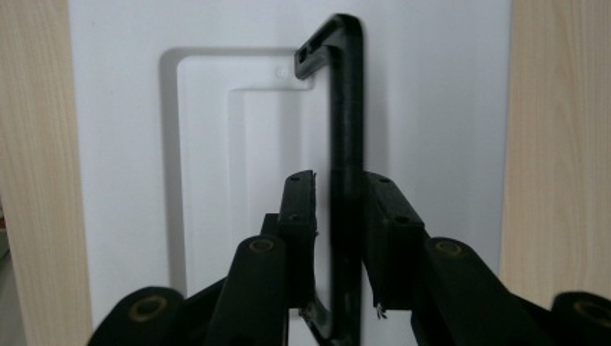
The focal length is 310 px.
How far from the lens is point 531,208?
11.49 inches

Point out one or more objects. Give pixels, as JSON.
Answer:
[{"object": "handle bar", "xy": [346, 92]}]

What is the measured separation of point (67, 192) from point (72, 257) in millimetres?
56

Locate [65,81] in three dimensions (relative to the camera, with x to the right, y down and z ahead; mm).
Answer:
(-191, -73, 248)

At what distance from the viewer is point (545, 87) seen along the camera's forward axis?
280 millimetres

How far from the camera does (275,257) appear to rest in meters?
0.067

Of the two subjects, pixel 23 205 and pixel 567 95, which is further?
pixel 567 95

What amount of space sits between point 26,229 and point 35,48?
147mm

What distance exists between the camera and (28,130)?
250 mm

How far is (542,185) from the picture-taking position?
0.290 metres

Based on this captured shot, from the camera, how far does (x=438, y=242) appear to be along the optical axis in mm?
72

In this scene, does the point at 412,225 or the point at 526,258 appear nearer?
the point at 412,225

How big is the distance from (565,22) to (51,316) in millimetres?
516

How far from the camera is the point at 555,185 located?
0.291 m

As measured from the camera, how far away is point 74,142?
0.253 meters

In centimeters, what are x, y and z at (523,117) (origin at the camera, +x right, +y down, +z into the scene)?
(19.8, -5.0, 28.2)

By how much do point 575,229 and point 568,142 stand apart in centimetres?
8.5

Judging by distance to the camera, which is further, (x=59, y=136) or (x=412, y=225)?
(x=59, y=136)
